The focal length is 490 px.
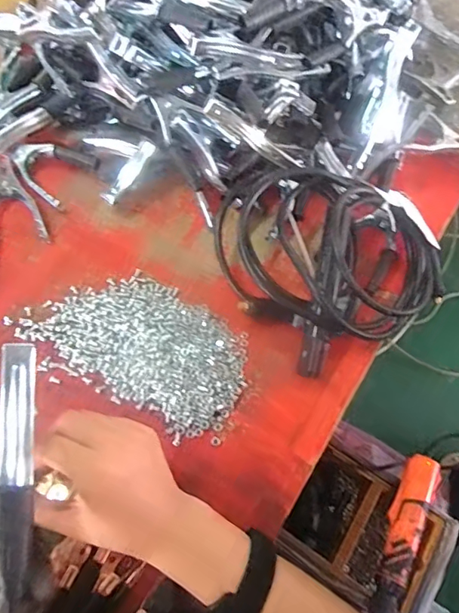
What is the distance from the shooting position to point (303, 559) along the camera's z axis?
2.299ft

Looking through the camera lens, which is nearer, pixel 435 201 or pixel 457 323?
pixel 435 201

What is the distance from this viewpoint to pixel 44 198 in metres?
0.608

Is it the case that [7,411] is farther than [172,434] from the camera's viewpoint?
No

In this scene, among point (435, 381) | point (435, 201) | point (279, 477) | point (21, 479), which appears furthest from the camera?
point (435, 381)

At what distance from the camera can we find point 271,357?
1.809 ft

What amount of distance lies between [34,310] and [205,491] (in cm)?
26.9

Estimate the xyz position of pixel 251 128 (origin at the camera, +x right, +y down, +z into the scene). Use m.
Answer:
(0.026, -0.208, 0.569)

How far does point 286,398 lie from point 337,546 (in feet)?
1.077

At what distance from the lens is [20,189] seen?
0.597m

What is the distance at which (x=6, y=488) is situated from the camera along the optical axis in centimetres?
29.4

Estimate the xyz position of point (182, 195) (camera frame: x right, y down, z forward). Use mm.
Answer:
(-61, -144, 634)

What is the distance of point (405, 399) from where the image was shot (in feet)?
4.673

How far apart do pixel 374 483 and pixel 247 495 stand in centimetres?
34.4

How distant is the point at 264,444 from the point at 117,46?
0.459 metres

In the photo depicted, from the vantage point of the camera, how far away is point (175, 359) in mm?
522

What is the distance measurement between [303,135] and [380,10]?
0.679 feet

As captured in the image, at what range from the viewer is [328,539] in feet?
2.422

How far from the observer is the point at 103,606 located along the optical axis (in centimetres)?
42.0

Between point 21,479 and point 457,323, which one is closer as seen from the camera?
point 21,479

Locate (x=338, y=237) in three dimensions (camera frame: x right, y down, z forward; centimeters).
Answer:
(12.0, -7.6, 54.0)

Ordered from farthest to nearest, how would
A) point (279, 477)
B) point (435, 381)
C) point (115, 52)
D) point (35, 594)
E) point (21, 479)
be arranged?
point (435, 381)
point (115, 52)
point (279, 477)
point (35, 594)
point (21, 479)

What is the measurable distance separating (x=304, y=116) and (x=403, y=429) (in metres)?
1.082
